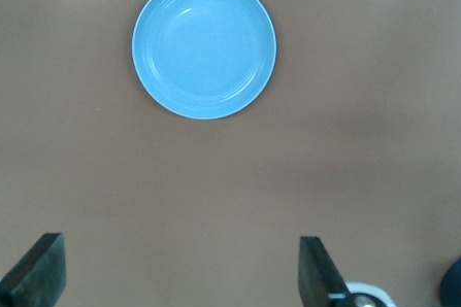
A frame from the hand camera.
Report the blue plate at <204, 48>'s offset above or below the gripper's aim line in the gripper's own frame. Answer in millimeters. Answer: up: 85 millimeters
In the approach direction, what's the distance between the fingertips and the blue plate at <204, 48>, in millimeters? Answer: 416 millimeters
